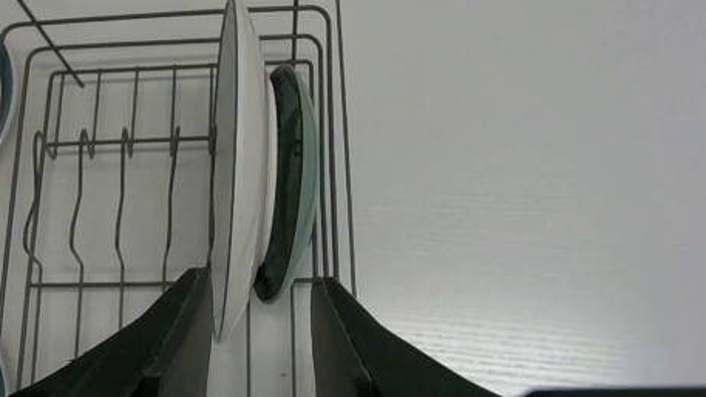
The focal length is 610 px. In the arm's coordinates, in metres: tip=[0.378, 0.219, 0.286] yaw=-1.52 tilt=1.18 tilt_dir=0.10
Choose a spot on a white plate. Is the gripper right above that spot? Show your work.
White plate: at (244, 101)
Going straight down, the gripper lands at: (311, 366)
Gap right in the picture ~ -0.019 m
Gap up in the picture ~ 0.111 m
Picture right, in the arm's axes = (cos(yaw), sin(yaw)) = (cos(-1.52), sin(-1.52)) = (0.051, -0.999)
Picture up, in the arm's axes = (-sin(yaw), cos(yaw)) = (0.999, 0.051)
Move = gap right * picture right + gap up * picture up = -0.019 * (0.051, -0.999) + 0.111 * (0.999, 0.051) = (0.110, 0.025) m
Target = tip + move = (0.378, 0.219) + (0.110, 0.025) = (0.488, 0.244) m
Distance to move = sqrt(0.110**2 + 0.025**2) = 0.113 m
Lined up (within 0.02 m)? 0.113 >= 0.02, so no
